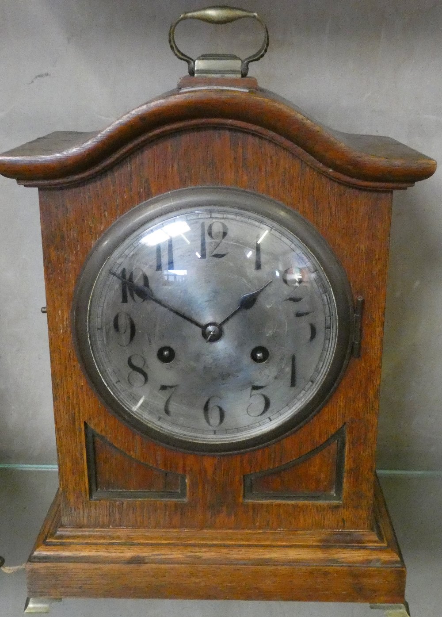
Q: Please, the length of the brass foot at (x=39, y=604) (cm)?
A: 2.5 cm
Q: What does the silvered clock dial at (x=213, y=320) measure across?
[A] 17.1 cm [B] 27.0 cm [C] 10.8 cm
A: A
Q: What is the maximum extent of the clock base plinth at (x=221, y=562)?
[A] 11.9 cm [B] 24.7 cm
A: B
Q: What's the camera's distance to the brass foot at (x=39, y=604)?
[A] 113.6 cm [B] 63.5 cm [C] 35.5 cm
A: B
Q: Could you tell me how far apart the recessed wooden panel at (x=126, y=474) and the silvered clock dial at (x=213, y=320) really are?
[A] 23.4 cm [B] 12.5 cm
A: B
